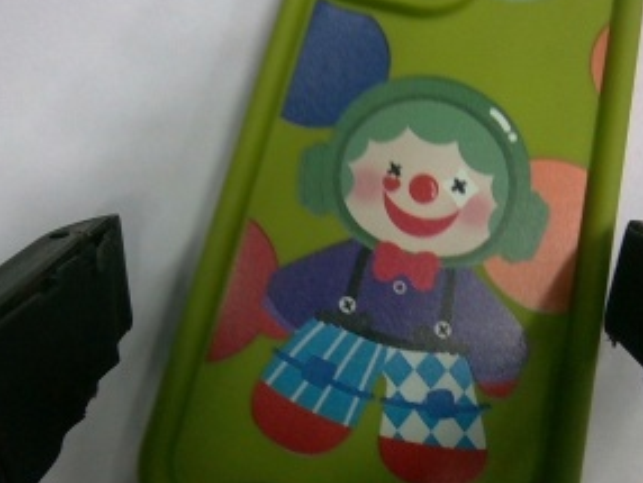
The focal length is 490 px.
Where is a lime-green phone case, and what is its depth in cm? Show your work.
Location: (383, 362)
Edges: (222, 194), (610, 246)
Apparent size = sqrt((610 - 222)^2 + (246 - 194)^2) = 391 px
Actual size: about 7.6 cm
Depth = focal length * actual size / apparent size = 490 * 7.6 / 391 = 9.5 cm
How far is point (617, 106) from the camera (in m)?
0.100
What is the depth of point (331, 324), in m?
0.091
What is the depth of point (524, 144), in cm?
9.8
